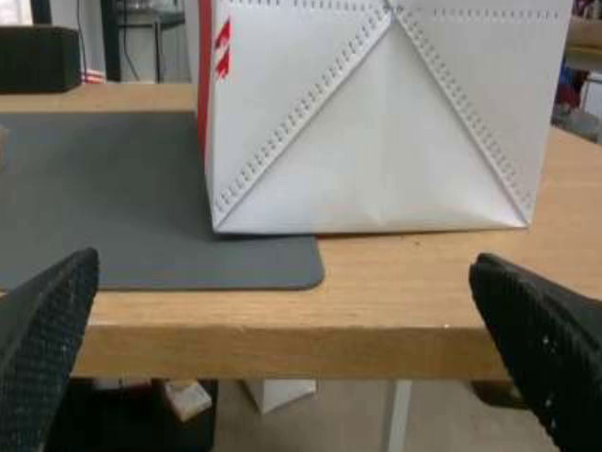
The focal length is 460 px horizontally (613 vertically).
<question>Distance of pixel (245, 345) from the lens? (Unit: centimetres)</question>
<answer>18.0</answer>
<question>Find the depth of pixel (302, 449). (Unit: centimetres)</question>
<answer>122.3</answer>
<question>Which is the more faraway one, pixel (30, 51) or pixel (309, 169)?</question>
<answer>pixel (30, 51)</answer>
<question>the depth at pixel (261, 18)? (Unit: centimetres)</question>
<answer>23.0</answer>
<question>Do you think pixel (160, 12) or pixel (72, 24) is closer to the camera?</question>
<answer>pixel (72, 24)</answer>
